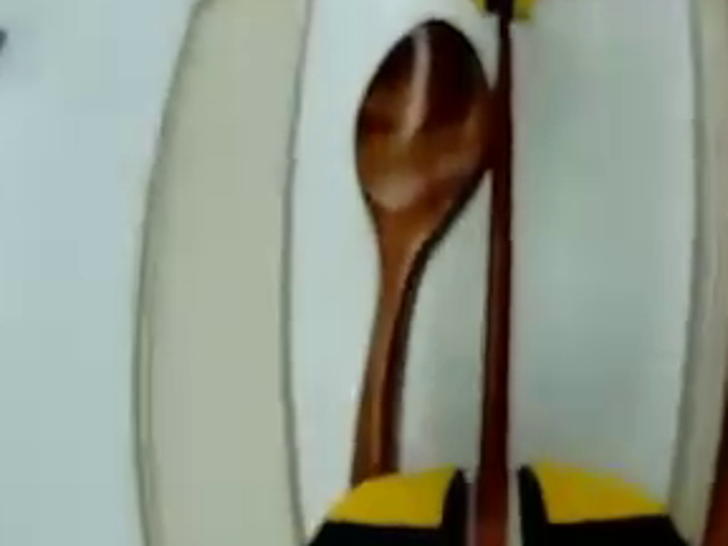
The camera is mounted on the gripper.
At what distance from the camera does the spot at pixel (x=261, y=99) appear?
6.9 inches

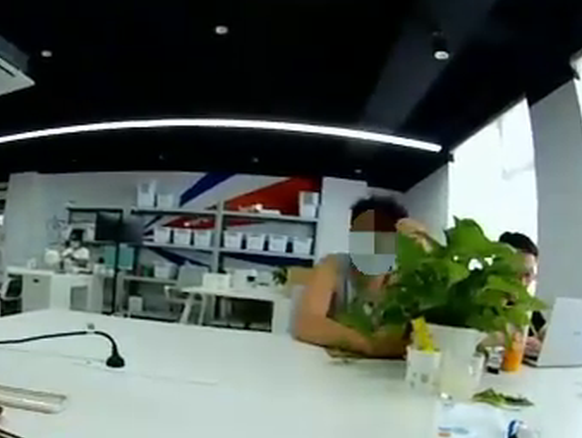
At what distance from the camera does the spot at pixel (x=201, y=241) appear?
198.8 inches

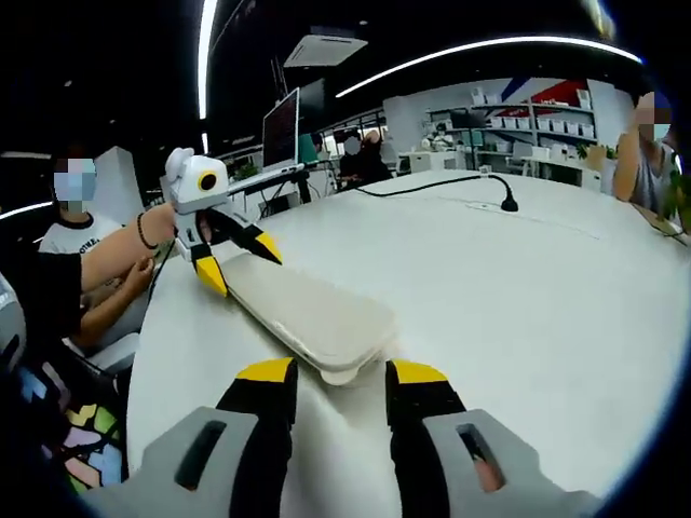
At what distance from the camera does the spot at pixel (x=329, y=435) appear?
3.7 inches

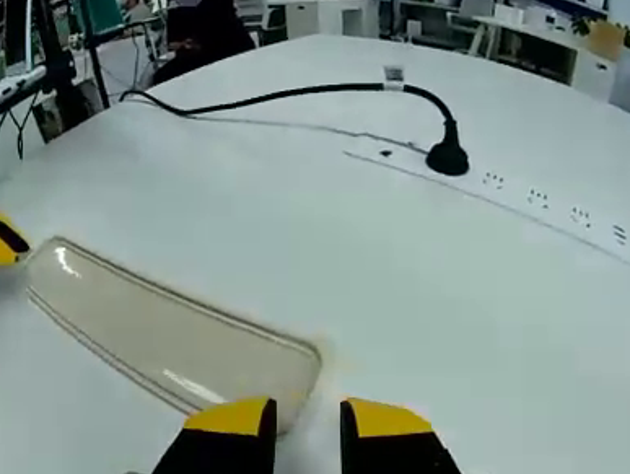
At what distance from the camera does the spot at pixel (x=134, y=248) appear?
8.4 inches

